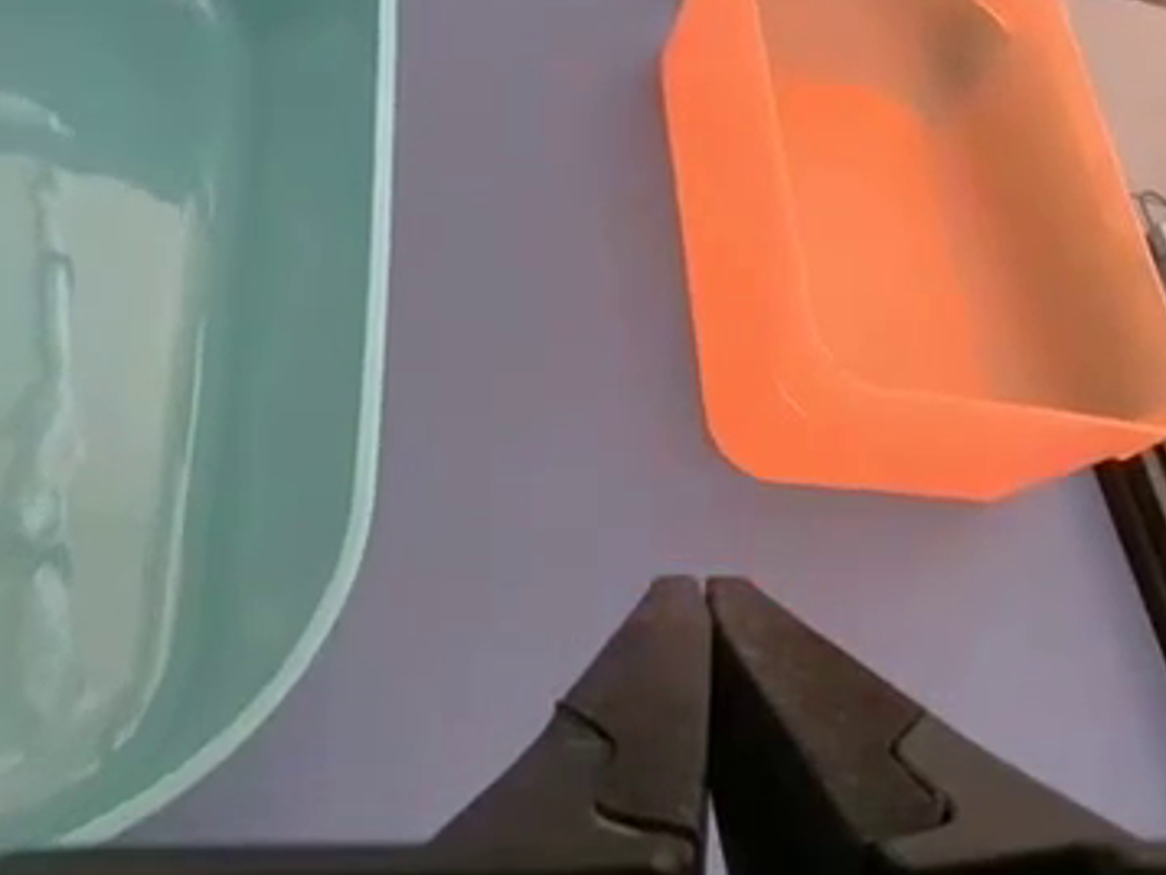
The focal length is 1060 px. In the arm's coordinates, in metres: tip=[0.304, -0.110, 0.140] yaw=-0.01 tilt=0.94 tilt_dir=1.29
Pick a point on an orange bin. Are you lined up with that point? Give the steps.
Orange bin: at (942, 350)
Spot straight below the gripper: (416, 850)
Error right in the picture ~ 0.159 m
Error up in the picture ~ 0.167 m
Picture right, in the arm's axes = (cos(yaw), sin(yaw)) = (cos(-0.01), sin(-0.01)) = (1.000, -0.010)
Picture up, in the arm's axes = (-sin(yaw), cos(yaw)) = (0.010, 1.000)
Move = error right * picture right + error up * picture up = 0.159 * (1.000, -0.010) + 0.167 * (0.010, 1.000) = (0.161, 0.165) m
Target = tip + move = (0.304, -0.110) + (0.161, 0.165) = (0.465, 0.055) m
Distance to move = sqrt(0.161**2 + 0.165**2) = 0.231 m
Lined up (within 0.02 m)? 0.231 >= 0.02, so no
